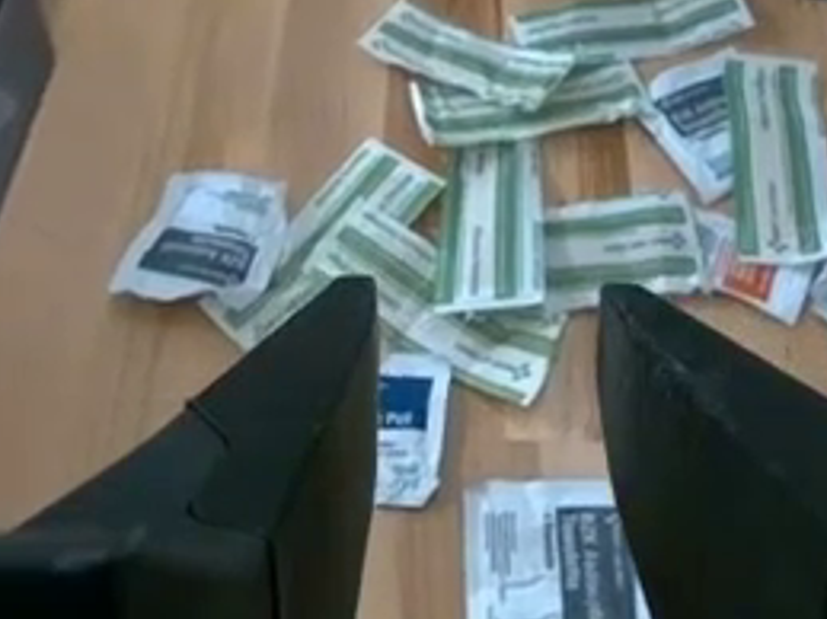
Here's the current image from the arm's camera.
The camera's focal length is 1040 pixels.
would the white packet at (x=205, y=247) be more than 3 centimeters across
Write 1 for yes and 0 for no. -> 1
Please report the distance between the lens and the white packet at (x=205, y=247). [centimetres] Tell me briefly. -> 35 centimeters or so.
